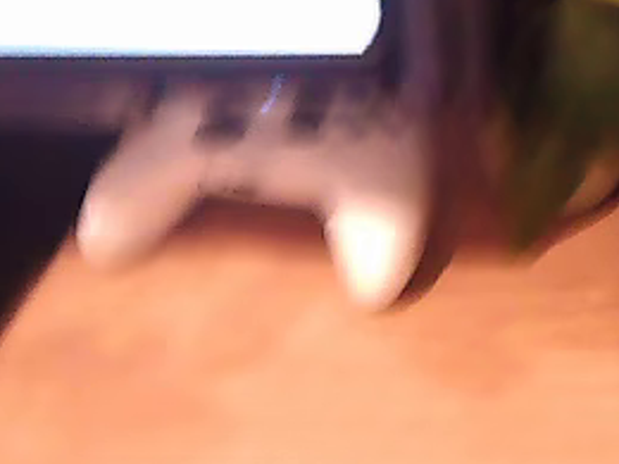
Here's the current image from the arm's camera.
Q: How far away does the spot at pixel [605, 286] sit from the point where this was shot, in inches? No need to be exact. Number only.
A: 17
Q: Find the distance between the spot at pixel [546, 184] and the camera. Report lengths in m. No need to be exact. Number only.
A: 0.45
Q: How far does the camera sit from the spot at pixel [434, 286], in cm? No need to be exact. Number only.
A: 46
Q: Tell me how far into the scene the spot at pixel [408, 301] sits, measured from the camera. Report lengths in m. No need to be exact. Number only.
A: 0.46
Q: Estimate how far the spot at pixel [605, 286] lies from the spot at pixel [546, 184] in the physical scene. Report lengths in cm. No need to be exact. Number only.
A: 5
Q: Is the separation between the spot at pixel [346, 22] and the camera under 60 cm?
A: Yes.
